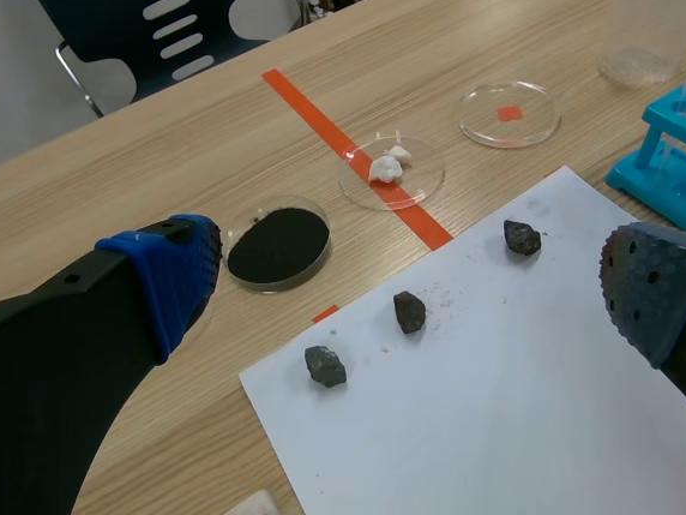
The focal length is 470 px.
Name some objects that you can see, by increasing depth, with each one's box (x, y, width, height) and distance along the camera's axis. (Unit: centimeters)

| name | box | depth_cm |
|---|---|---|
| dark gray rock | [305, 346, 42, 42] | 28.5 |
| dark gray rock | [393, 292, 33, 42] | 30.1 |
| dark gray rock | [504, 220, 37, 36] | 32.7 |
| petri dish | [173, 261, 51, 94] | 33.3 |
| black powder | [227, 208, 103, 75] | 37.2 |
| petri dish | [222, 196, 110, 97] | 37.2 |
| white chunk | [369, 155, 33, 27] | 39.3 |
| petri dish | [339, 132, 106, 78] | 39.9 |
| white chunk | [387, 145, 26, 19] | 40.6 |
| petri dish | [458, 80, 103, 68] | 43.2 |

